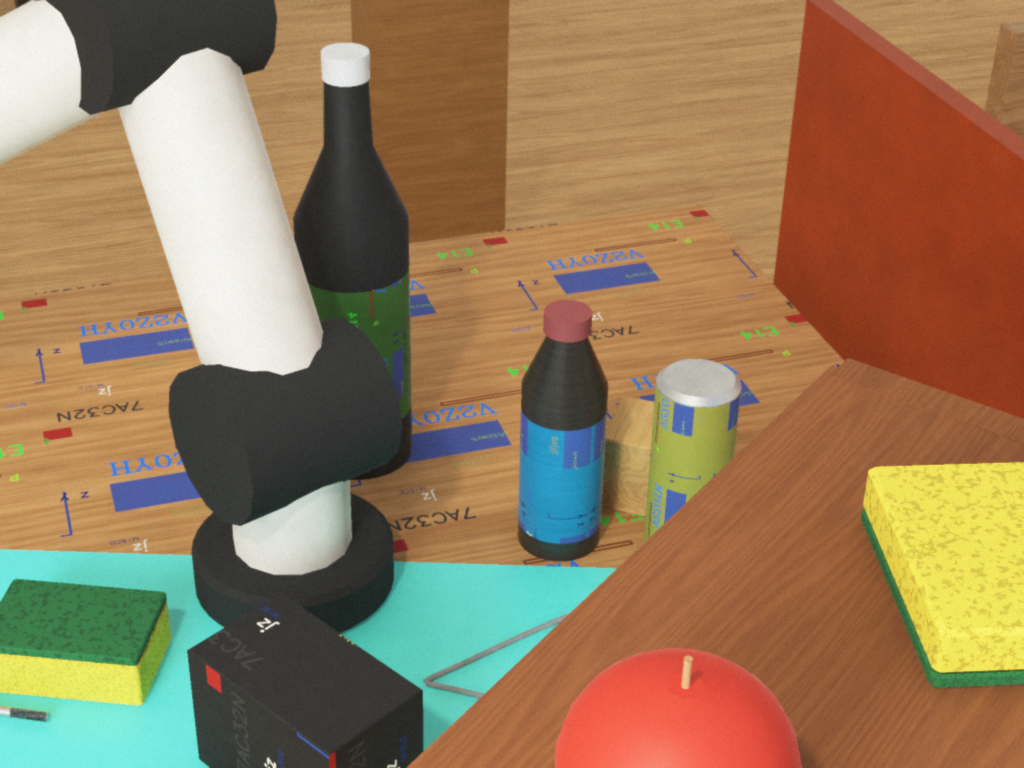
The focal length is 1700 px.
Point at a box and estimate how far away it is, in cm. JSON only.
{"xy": [299, 697], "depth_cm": 88.1}
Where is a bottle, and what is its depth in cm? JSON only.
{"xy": [562, 439], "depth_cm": 106.2}
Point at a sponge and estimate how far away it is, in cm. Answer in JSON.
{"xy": [81, 641], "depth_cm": 98.2}
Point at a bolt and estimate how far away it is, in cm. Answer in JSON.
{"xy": [24, 714], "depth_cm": 97.4}
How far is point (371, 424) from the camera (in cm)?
100.5
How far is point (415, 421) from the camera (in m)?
1.250
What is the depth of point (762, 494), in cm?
66.9
